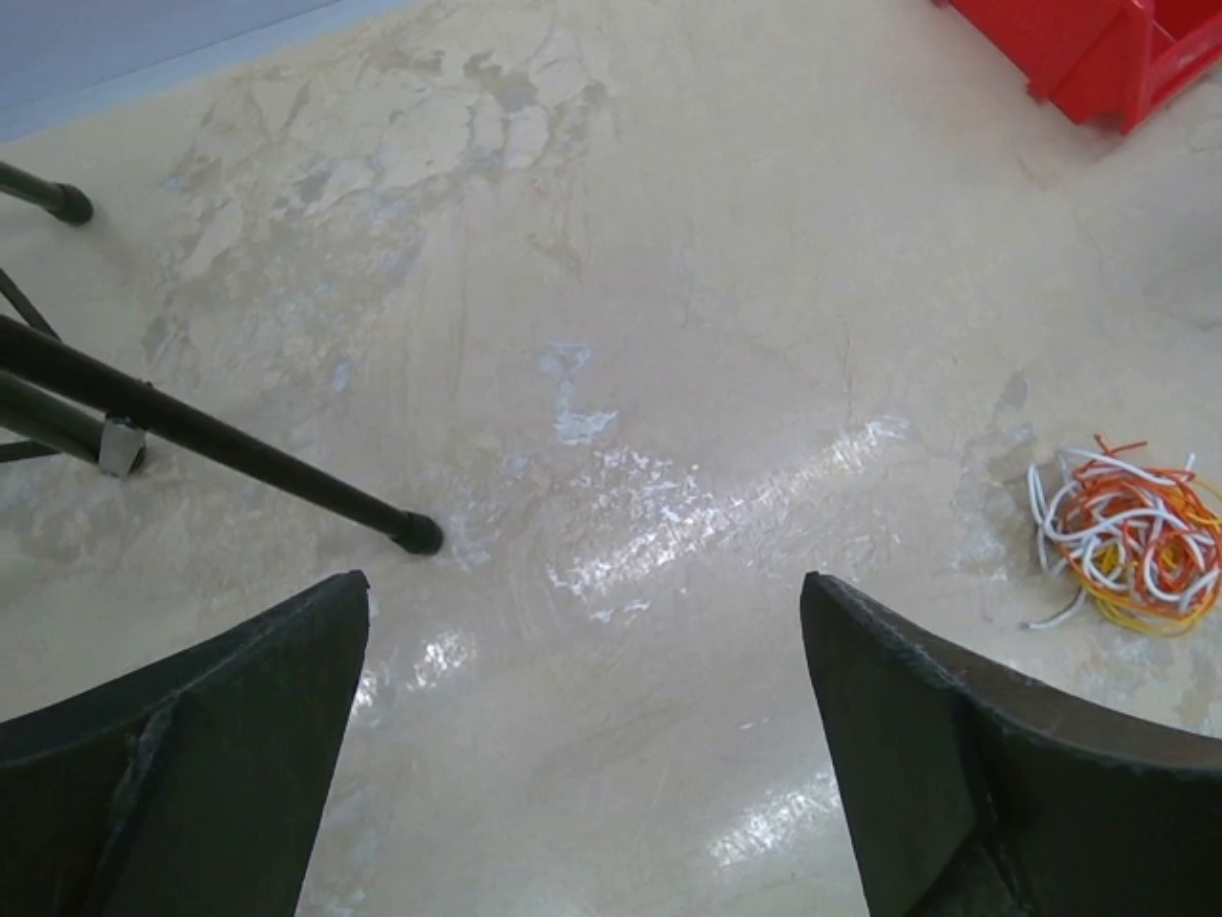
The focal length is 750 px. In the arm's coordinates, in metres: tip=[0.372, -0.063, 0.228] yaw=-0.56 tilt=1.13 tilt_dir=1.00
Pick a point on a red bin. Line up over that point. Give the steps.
Red bin: pixel (1110, 58)
Going straight down, the gripper lands at: (584, 645)
Gap right in the image ≈ 0.282 m
Gap up in the image ≈ 0.311 m
Image right, in the arm's axes = (cos(yaw), sin(yaw)) = (cos(-0.56), sin(-0.56)) = (0.847, -0.531)
Image up, in the arm's axes = (-sin(yaw), cos(yaw)) = (0.531, 0.847)
Move = gap right × image right + gap up × image up = 0.282 × (0.847, -0.531) + 0.311 × (0.531, 0.847) = (0.404, 0.114) m
Goal = tip + move = (0.372, -0.063) + (0.404, 0.114) = (0.776, 0.051) m
Length of the move = √(0.404² + 0.114²) = 0.420 m
Lined up before the move (within 0.02 m)? 0.420 ≥ 0.02, so no
